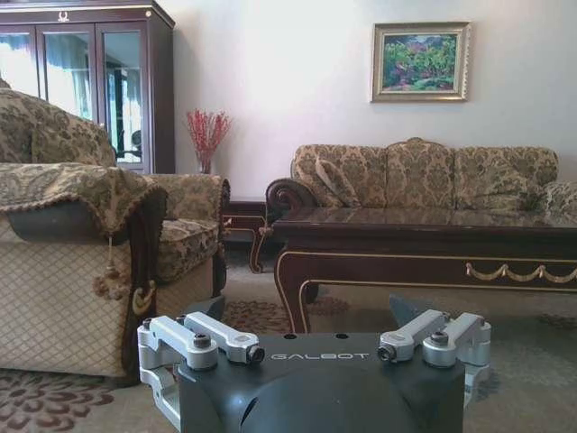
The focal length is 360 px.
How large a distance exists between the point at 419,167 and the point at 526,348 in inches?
63.81

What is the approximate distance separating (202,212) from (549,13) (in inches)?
120.66

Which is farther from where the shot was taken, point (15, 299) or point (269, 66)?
point (269, 66)

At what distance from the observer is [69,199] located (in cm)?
80.2

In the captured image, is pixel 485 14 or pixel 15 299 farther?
pixel 485 14

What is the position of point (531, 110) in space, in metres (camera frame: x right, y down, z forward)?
(1.932, -0.895, 2.798)

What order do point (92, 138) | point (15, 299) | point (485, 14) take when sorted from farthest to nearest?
1. point (485, 14)
2. point (92, 138)
3. point (15, 299)

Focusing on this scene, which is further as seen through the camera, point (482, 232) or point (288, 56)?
point (288, 56)

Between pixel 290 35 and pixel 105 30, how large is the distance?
1435 mm

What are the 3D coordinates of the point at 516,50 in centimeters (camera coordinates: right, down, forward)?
(179.1, -135.5, 276.8)

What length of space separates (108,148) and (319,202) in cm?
123.9

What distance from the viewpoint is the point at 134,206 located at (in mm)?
904

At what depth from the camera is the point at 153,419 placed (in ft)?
2.99

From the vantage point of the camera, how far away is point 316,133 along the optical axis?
9.810 feet

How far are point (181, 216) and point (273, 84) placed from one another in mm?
1762

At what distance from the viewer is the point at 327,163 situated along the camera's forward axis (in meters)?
2.24

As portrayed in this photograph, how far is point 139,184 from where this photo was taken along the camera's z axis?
935mm

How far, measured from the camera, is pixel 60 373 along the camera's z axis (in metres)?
1.09

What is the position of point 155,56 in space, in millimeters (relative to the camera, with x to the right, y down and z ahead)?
(-1032, -1286, 2725)

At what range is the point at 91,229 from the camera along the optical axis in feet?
2.79

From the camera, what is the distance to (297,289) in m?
1.14

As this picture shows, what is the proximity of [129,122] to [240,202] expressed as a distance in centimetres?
125.0

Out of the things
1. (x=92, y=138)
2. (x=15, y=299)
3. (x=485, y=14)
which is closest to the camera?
(x=15, y=299)
